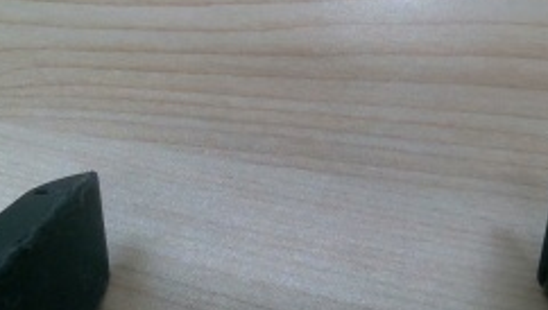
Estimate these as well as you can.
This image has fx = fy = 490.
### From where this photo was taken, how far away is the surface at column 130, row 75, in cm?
12.4 cm

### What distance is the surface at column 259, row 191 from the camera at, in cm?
10.8 cm

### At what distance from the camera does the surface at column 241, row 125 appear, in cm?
11.6 cm

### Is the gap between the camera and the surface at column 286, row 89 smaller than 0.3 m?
yes

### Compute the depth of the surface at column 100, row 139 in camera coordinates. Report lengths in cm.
11.5 cm

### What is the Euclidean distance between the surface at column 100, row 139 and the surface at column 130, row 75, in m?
0.019 m

